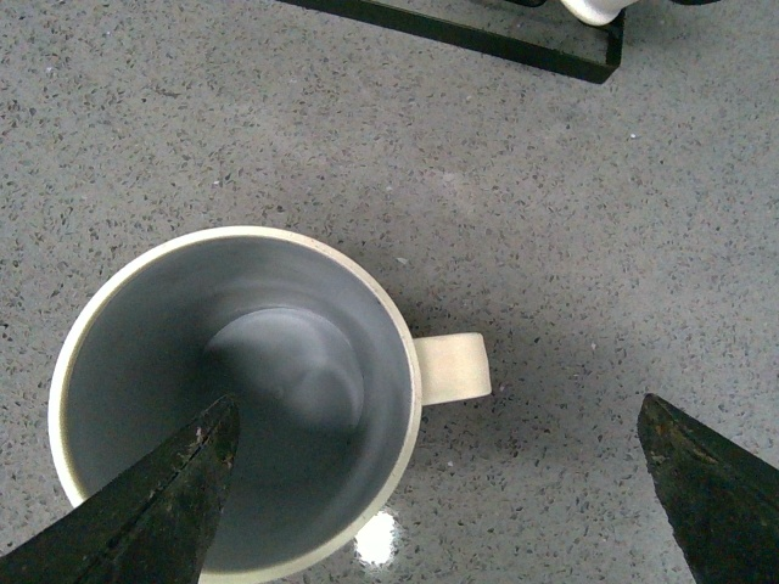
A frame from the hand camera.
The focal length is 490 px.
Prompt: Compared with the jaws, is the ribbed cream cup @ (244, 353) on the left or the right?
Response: Left

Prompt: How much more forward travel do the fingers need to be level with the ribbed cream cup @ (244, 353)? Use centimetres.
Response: 8.6 cm

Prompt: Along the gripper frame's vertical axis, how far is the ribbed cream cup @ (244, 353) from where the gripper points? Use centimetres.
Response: Down by 5.0 cm

